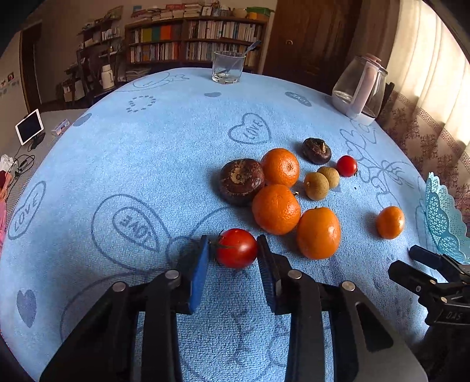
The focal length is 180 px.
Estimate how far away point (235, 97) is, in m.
0.303
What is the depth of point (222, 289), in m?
0.106
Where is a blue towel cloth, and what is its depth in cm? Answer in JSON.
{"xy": [117, 164], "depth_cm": 16.0}
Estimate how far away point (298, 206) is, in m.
0.129
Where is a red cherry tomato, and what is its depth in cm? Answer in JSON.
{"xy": [237, 248], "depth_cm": 10.5}
